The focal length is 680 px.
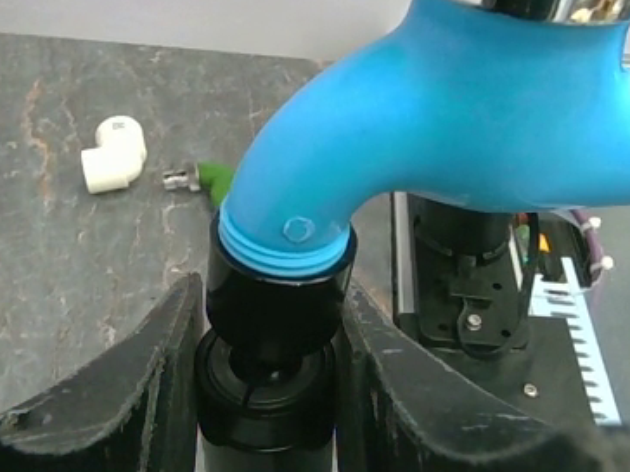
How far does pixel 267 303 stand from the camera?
10.2cm

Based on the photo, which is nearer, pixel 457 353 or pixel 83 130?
pixel 457 353

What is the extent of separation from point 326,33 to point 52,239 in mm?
383

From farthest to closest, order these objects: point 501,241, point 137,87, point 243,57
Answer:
point 243,57
point 137,87
point 501,241

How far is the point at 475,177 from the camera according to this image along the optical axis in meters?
0.089

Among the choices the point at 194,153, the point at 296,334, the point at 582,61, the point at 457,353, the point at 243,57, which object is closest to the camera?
the point at 582,61

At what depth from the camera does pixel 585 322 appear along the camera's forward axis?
0.466 metres

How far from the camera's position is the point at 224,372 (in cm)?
9.2

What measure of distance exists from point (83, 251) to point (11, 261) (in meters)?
0.050

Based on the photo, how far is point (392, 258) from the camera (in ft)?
1.637

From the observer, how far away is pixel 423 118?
8.5 centimetres

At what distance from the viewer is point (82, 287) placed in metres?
0.452

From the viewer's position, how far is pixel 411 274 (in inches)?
18.87

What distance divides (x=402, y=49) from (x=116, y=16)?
70.2 cm

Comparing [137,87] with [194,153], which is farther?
[137,87]

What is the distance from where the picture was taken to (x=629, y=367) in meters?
0.442

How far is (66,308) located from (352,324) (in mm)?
368

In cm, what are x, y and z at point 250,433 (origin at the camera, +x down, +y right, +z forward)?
(2.0, -0.7, 7.0)

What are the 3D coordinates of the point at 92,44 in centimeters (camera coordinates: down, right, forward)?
(-19.8, -23.0, 68.0)

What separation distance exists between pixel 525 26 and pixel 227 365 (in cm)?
5.8

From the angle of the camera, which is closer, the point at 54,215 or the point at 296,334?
the point at 296,334

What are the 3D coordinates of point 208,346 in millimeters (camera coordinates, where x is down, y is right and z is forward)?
(17, -17, 107)

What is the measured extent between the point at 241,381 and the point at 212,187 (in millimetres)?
431
